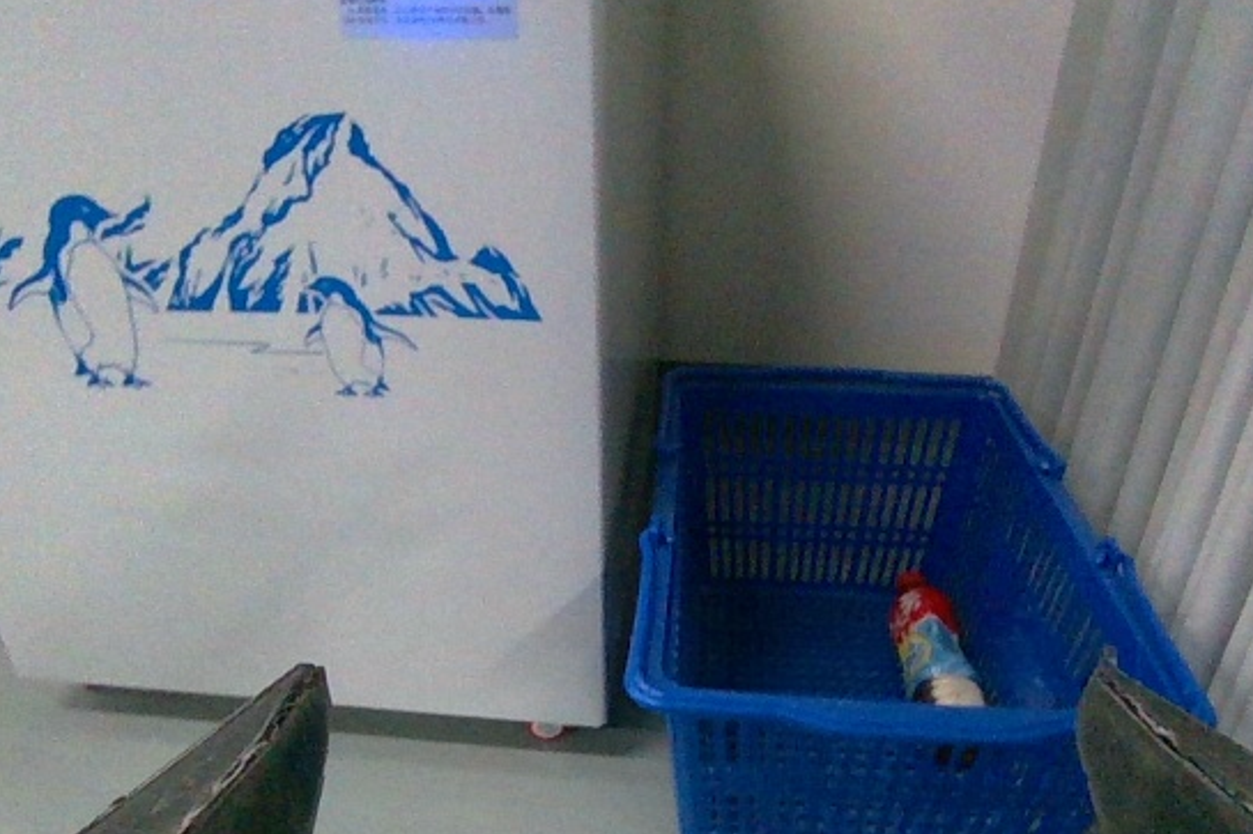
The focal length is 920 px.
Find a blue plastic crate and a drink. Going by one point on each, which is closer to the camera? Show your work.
Blue plastic crate: pixel (874, 786), depth ~ 59.4 cm
Drink: pixel (932, 644), depth ~ 79.8 cm
Compare the depths: 59.4 < 79.8
Closer: blue plastic crate
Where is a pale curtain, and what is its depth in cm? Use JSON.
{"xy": [1219, 279], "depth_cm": 61.2}
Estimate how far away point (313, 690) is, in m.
0.10
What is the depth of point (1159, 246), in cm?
68.0
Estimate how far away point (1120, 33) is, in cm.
73.4
